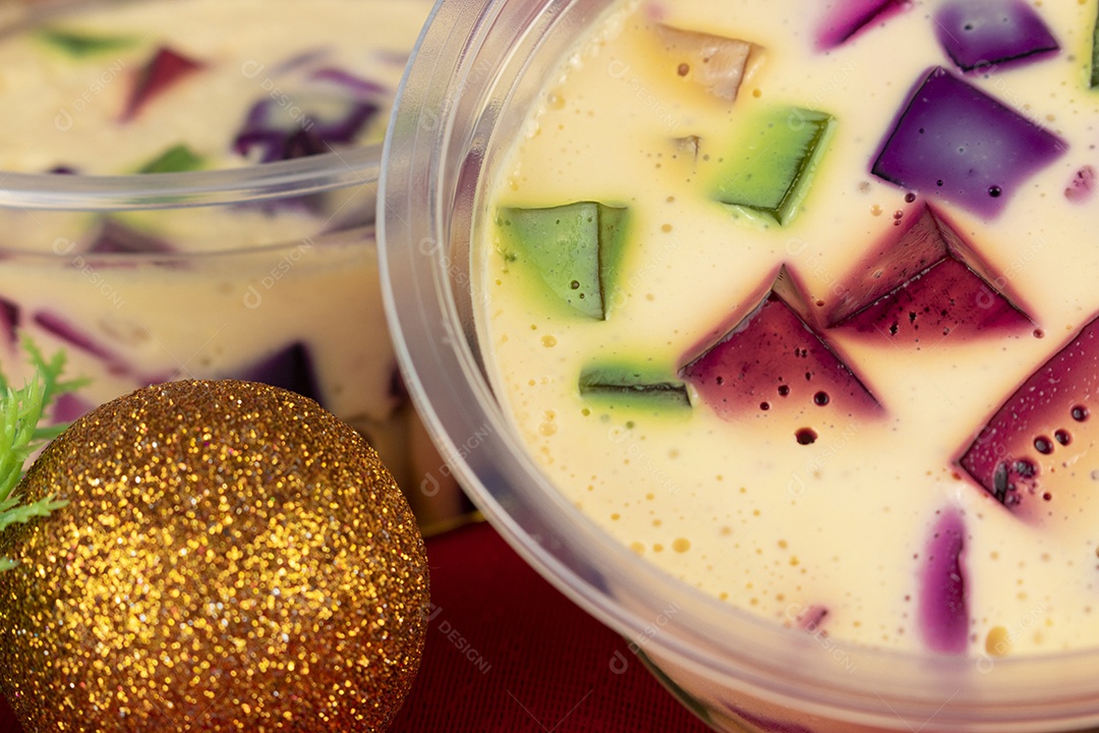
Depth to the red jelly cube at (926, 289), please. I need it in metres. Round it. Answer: 0.19 m.
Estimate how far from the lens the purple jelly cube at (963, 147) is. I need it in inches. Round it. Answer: Approximately 8 in.
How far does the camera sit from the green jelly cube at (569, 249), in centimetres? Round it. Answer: The green jelly cube at (569, 249) sits about 20 cm away.
